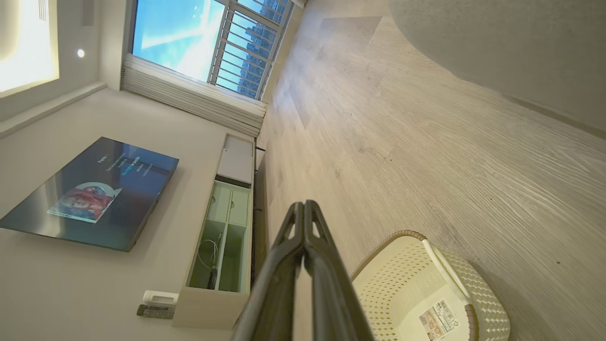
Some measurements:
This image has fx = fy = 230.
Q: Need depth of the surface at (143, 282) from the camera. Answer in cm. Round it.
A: about 146 centimeters
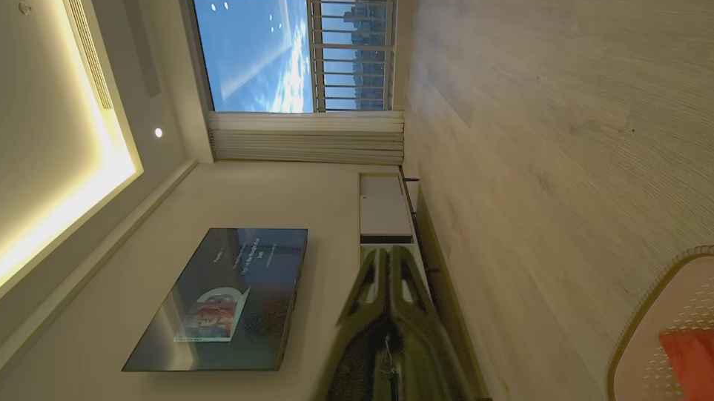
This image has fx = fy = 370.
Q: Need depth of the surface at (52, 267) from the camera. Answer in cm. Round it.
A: about 261 centimeters
